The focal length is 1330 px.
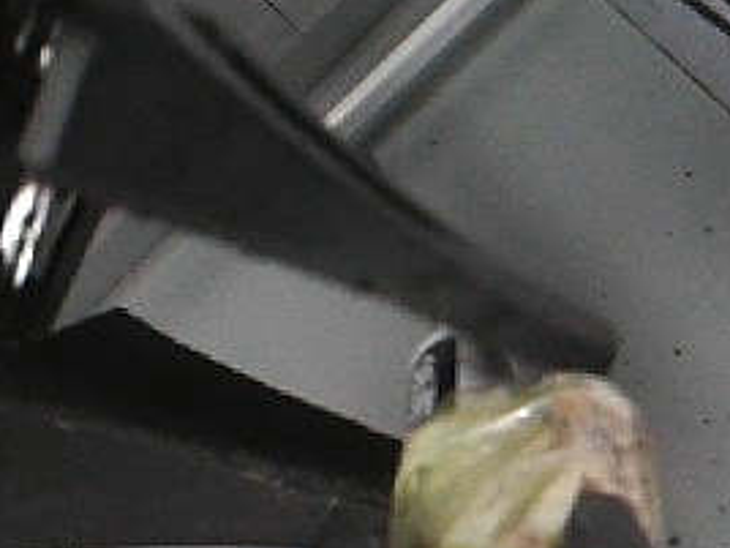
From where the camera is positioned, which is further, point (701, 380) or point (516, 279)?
point (701, 380)

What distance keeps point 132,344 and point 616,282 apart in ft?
3.499

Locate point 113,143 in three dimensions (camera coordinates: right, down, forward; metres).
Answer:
(-0.028, -0.015, 0.153)

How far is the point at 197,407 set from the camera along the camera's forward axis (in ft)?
0.552

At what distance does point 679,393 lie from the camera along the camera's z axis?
1140 mm

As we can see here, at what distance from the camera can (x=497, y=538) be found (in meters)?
0.108

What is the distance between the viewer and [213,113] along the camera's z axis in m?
0.151

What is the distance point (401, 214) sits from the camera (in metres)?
0.155

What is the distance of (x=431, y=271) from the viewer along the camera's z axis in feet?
0.509

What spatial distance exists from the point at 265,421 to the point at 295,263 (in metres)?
0.023

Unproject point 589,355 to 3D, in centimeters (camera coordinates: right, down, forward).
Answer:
(2.7, 1.0, 15.9)

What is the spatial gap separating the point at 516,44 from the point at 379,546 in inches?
50.35

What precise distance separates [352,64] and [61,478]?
4.036 feet

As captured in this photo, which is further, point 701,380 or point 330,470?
point 701,380

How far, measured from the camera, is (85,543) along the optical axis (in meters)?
0.182

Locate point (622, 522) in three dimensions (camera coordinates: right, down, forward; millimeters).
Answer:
(21, 20, 106)

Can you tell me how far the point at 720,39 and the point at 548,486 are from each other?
49.1 centimetres

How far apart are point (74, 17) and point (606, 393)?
0.236ft

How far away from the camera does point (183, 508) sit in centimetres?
17.5

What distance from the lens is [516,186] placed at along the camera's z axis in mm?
1295
